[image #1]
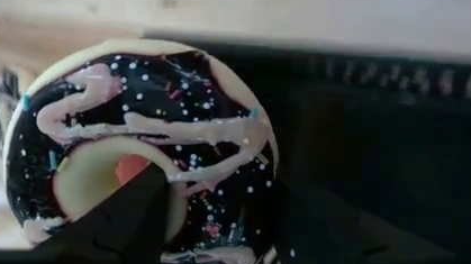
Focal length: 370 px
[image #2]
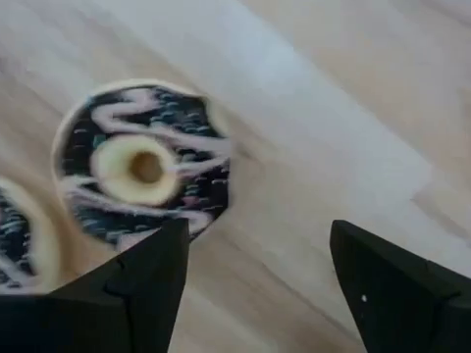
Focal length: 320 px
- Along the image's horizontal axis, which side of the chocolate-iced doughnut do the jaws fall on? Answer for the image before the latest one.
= right
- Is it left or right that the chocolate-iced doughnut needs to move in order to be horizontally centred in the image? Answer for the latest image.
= right
